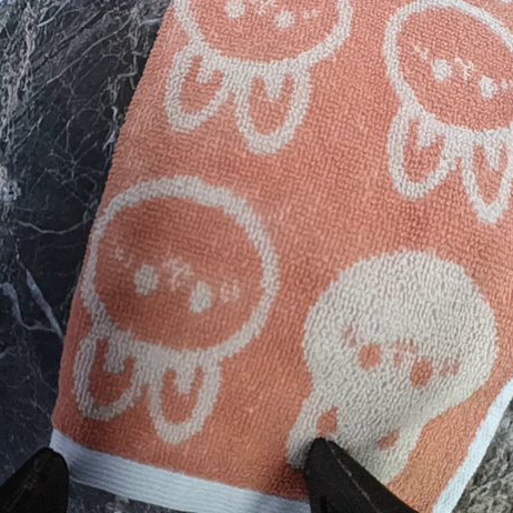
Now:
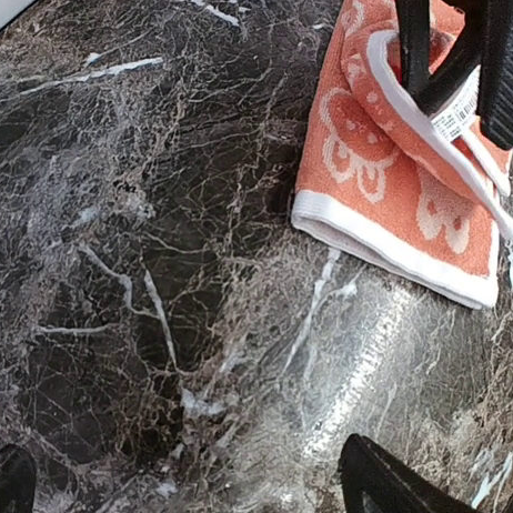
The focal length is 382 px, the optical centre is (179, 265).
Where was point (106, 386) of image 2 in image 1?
[26, 423]
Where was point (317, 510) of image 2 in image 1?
out of view
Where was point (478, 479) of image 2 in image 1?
out of view
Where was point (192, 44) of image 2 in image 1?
out of view
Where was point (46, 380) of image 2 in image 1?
out of view
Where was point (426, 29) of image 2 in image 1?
moved
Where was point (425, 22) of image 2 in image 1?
moved
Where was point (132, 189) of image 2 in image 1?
out of view
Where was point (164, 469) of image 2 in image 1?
out of view
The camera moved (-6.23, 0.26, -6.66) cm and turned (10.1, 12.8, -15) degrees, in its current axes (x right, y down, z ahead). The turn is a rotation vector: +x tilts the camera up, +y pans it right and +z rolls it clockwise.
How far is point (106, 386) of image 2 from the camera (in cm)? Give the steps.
Match in image 1: (26, 423)
Lens distortion: too large to triangulate
Depth by eye ≈ 16.2 cm
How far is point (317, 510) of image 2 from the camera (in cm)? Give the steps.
Match in image 1: out of view, so can't triangulate
Depth by eye ≈ 14.7 cm
